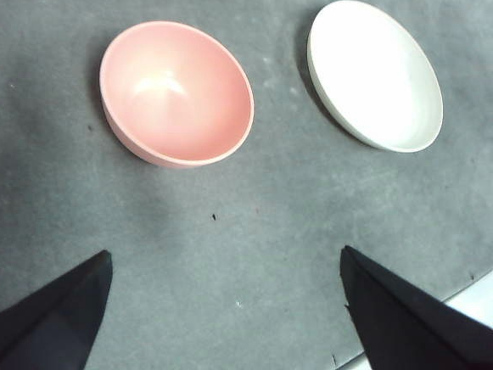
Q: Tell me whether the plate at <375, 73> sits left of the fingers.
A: no
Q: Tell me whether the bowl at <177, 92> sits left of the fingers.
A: yes
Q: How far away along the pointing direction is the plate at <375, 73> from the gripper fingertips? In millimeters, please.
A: 399 millimeters
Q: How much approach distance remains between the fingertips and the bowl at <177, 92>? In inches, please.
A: 9.6 inches
